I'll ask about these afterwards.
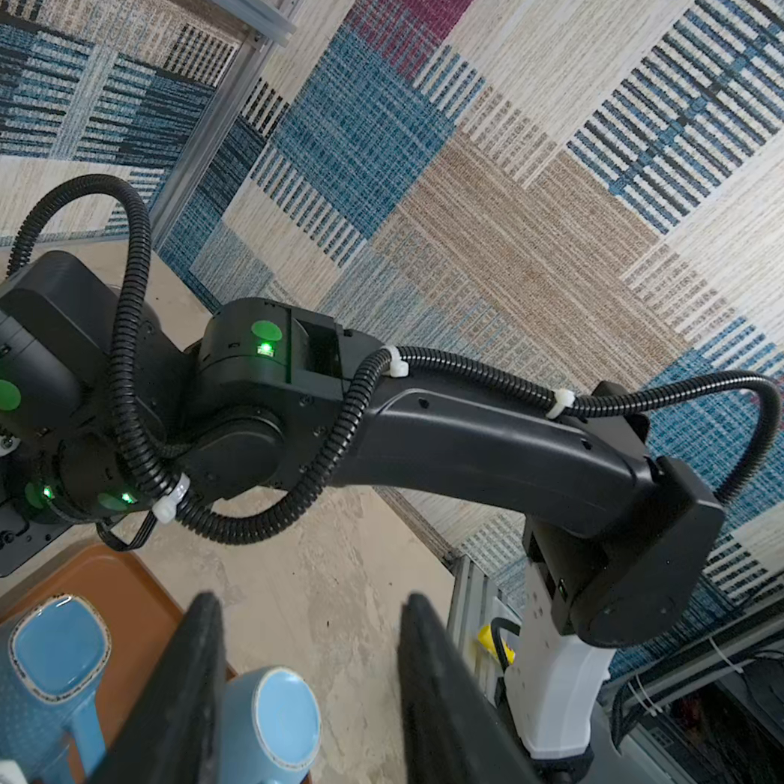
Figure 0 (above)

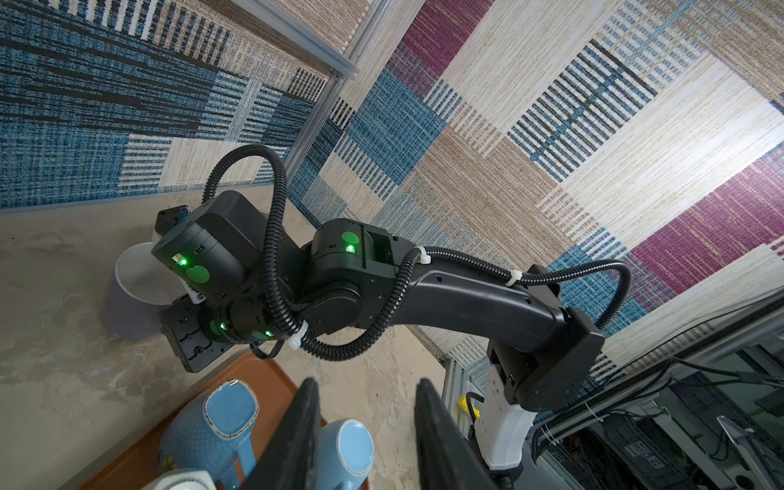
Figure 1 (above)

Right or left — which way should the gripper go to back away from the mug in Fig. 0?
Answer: right
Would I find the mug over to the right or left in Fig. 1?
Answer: left
